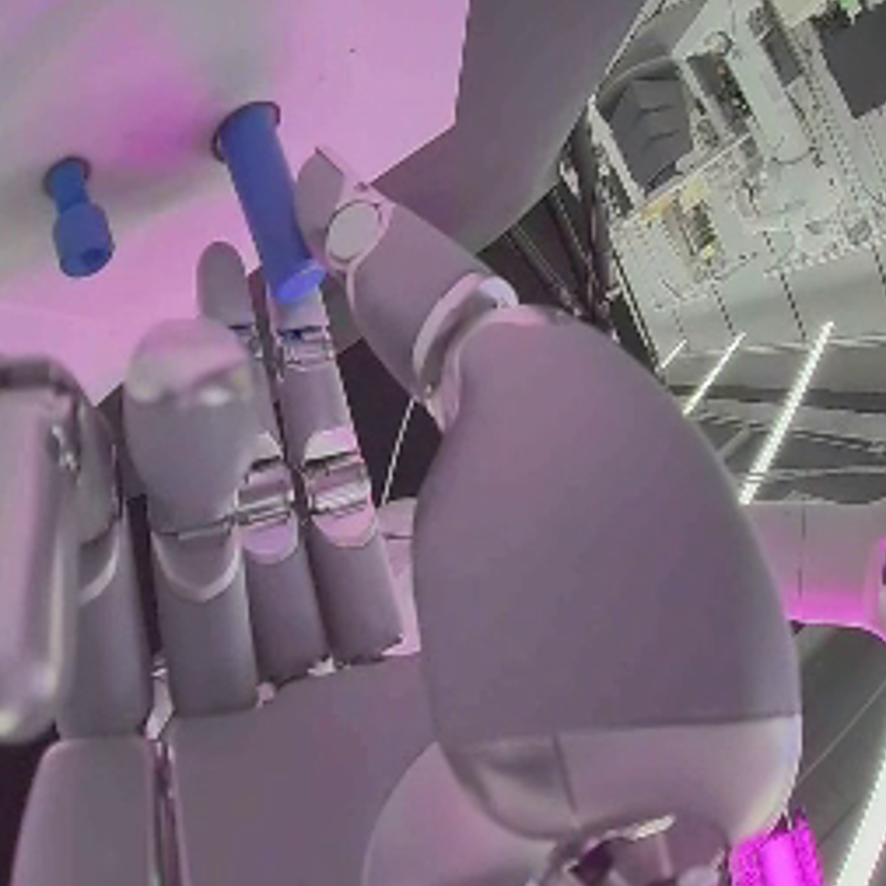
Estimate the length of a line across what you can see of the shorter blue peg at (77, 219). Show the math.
Actual size ≈ 2.4 cm
Edges: (62, 158), (91, 274)
Size in pixels = √((91 - 62)² + (274 - 158)²) = 120 px
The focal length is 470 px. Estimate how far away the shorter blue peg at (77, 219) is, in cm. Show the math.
Distance = focal length · actual size / size in pixels = 470 · 2.4 / 120 = 9.4 cm
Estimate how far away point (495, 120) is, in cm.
26.7
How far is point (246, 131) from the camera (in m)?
0.117
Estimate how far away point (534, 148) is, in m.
0.379
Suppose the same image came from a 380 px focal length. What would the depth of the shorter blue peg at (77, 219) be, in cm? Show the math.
Distance = focal length · actual size / size in pixels = 380 · 2.4 / 120 = 7.6 cm
